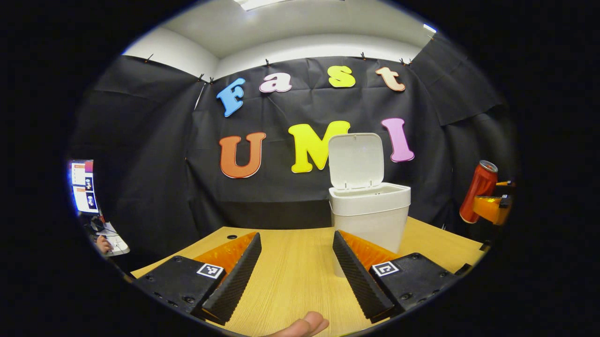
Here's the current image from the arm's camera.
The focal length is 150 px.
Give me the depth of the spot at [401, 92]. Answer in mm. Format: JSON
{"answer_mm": 681}
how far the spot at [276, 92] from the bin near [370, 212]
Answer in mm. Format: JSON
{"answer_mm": 876}
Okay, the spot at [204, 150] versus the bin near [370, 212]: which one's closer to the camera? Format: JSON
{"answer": "bin near [370, 212]"}
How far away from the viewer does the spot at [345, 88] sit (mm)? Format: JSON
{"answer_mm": 766}
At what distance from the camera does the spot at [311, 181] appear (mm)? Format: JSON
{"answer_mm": 715}
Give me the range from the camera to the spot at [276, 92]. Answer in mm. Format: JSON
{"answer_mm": 791}
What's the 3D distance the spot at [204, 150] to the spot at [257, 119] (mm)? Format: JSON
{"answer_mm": 371}
